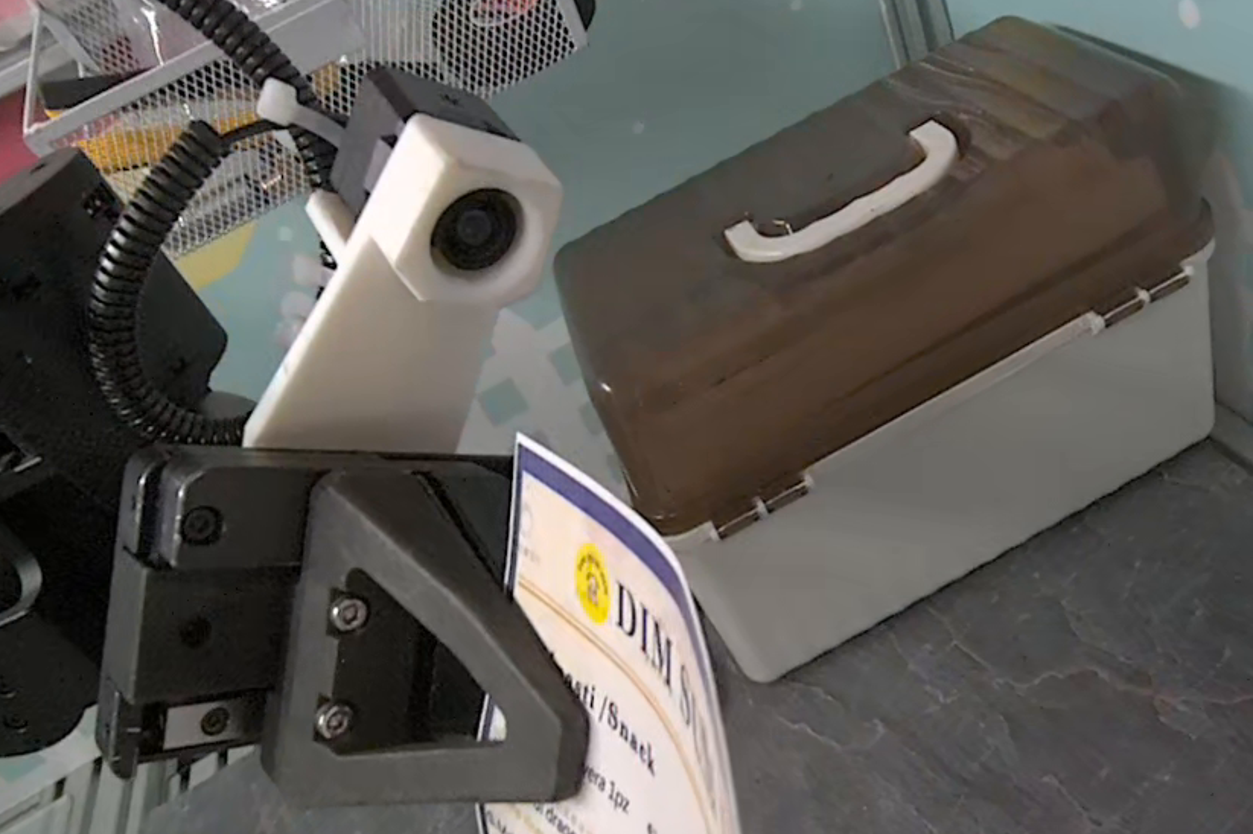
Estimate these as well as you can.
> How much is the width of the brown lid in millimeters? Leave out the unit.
173
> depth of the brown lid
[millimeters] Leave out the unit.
489
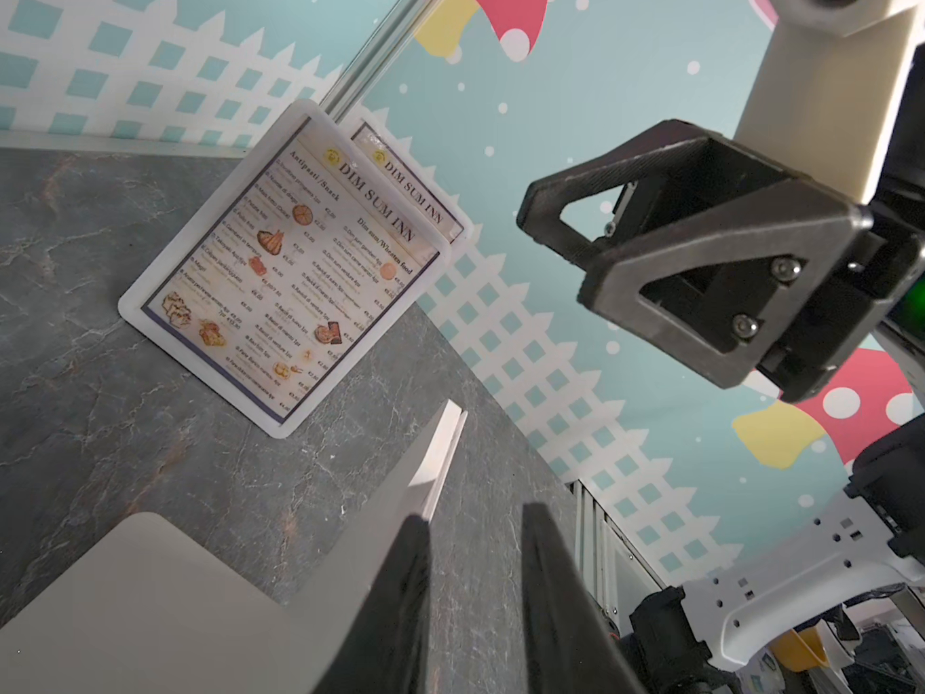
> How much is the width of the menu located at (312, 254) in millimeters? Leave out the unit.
199
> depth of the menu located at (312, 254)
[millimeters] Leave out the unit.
372
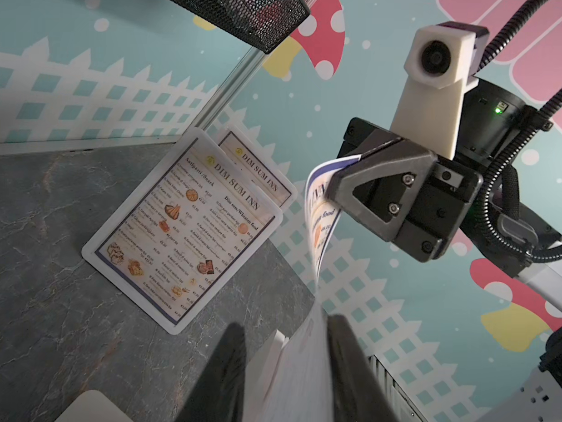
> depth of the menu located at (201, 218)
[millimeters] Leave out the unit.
407
